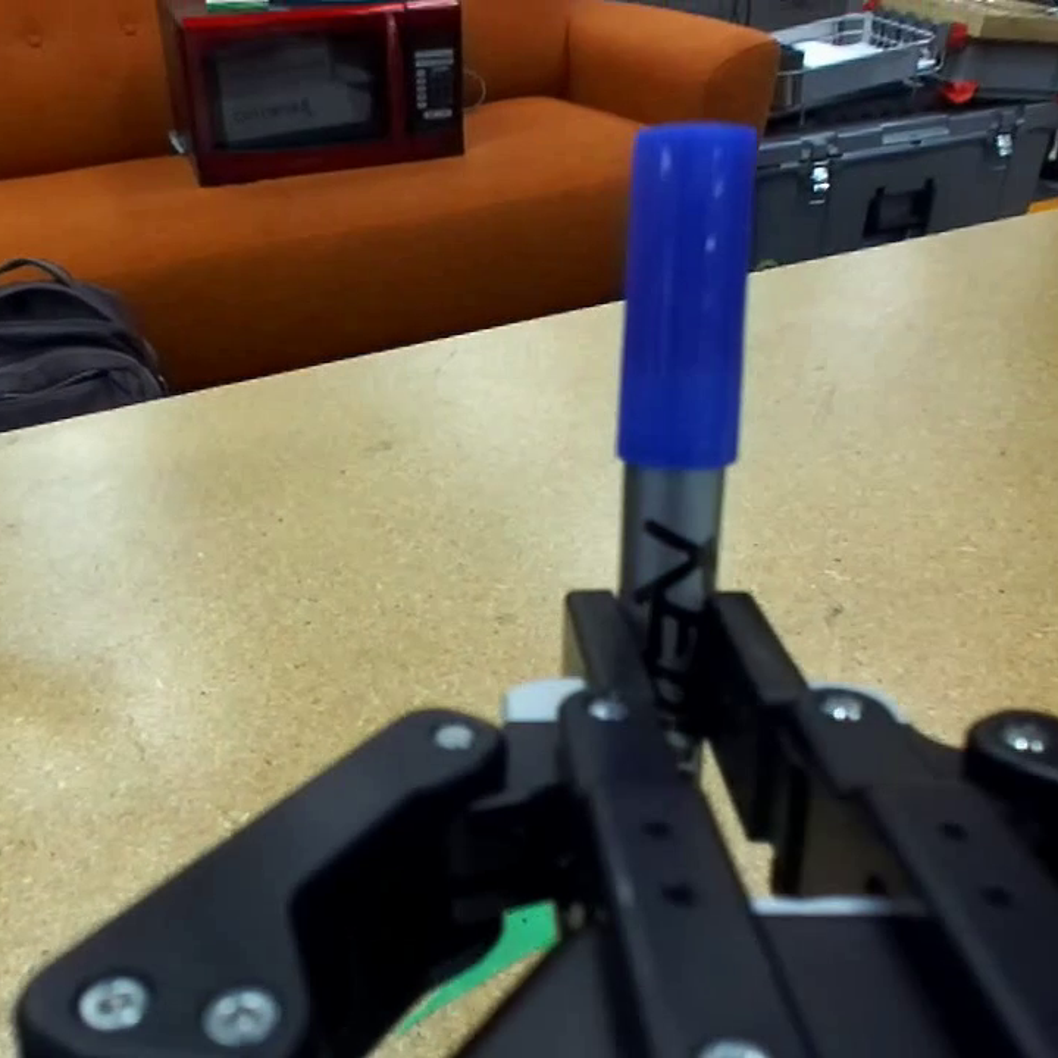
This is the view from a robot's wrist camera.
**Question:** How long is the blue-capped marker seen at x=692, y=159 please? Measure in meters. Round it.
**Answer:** about 0.08 m

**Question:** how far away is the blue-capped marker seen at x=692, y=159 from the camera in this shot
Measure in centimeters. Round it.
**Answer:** about 14 cm

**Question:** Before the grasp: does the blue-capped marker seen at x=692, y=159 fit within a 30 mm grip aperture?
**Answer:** yes

